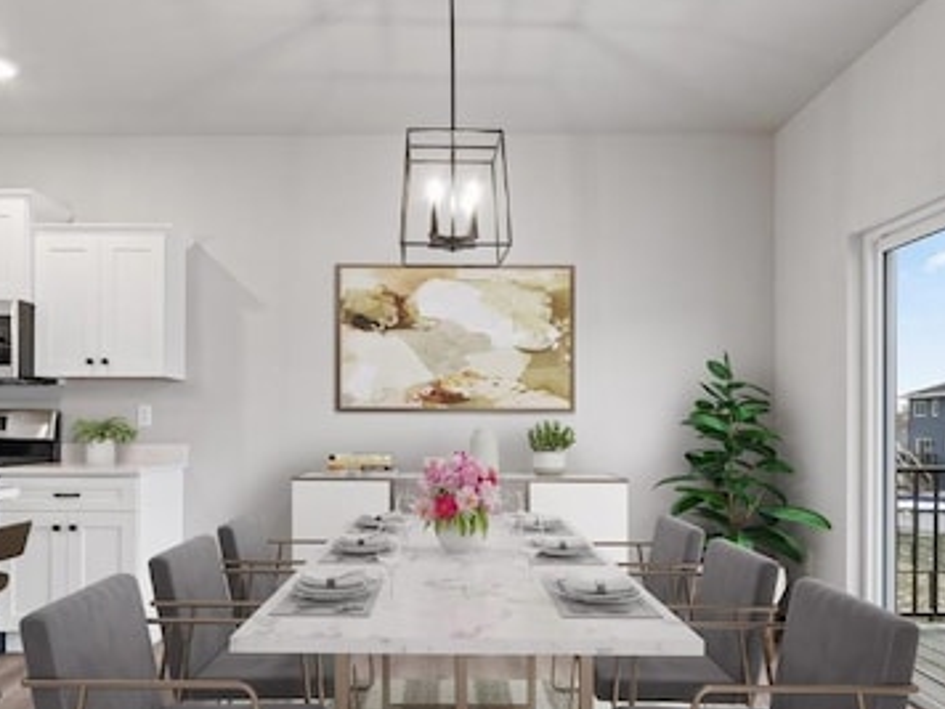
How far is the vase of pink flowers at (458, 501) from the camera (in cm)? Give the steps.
Endpoints: (458, 451), (458, 551)
Physical size ≈ 30.3 cm
Size in the image = 551 - 451 = 100 px
Focal length ≈ 920 px
Depth = focal length * physical size / size in the image = 920 * 30.3 / 100 = 278.8 cm
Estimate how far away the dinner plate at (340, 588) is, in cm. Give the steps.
Endpoints: (291, 588), (377, 585)
Physical size ≈ 20.8 cm
Size in the image = sqrt((377 - 291)^2 + (588 - 585)^2) = 86 px
Depth = focal length * physical size / size in the image = 920 * 20.8 / 86 = 222.5 cm
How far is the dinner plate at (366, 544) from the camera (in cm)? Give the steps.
Endpoints: (330, 546), (395, 546)
Physical size ≈ 21.0 cm
Size in the image = 395 - 330 = 65 px
Depth = focal length * physical size / size in the image = 920 * 21.0 / 65 = 297.2 cm
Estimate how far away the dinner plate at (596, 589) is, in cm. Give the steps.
Endpoints: (556, 589), (636, 594)
Physical size ≈ 19.1 cm
Size in the image = sqrt((636 - 556)^2 + (594 - 589)^2) = 80 px
Depth = focal length * physical size / size in the image = 920 * 19.1 / 80 = 219.7 cm
